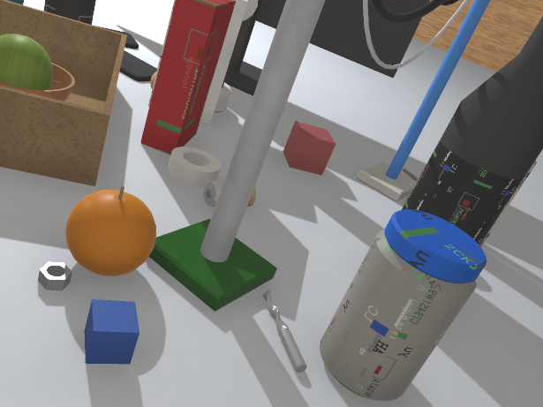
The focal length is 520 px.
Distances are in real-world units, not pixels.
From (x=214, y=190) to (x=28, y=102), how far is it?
190 millimetres

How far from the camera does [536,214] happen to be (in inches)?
35.36

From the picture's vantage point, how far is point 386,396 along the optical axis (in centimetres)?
37.3

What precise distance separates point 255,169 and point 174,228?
0.416 ft

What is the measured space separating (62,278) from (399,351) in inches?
9.30

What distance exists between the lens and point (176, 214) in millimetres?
505

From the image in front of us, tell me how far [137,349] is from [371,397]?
0.548 ft

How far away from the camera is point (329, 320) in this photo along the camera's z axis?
44.5 cm

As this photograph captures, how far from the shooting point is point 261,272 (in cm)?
44.4

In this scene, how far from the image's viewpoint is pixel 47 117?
0.454m

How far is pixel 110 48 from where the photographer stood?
2.344ft

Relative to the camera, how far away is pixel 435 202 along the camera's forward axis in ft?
1.523

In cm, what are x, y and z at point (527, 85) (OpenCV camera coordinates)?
(19.8, -9.2, 42.1)

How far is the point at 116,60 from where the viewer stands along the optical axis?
0.606 metres

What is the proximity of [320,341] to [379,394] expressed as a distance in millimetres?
64

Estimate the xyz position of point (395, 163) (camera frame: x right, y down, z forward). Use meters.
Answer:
(0.175, -0.056, 0.753)

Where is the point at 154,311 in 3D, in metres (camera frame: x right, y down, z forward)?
(-0.086, 0.079, 0.379)

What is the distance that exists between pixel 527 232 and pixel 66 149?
668 millimetres
